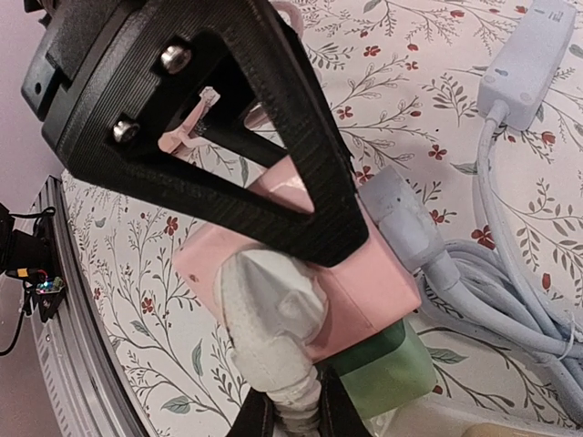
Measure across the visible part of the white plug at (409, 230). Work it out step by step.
Actual span ~ 3.2 cm
Endpoints: (374, 177), (429, 260)
Apparent span = sqrt((429 - 374)**2 + (260 - 177)**2) = 100 px
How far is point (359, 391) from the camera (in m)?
0.10
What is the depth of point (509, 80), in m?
0.16
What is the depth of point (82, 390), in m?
0.25
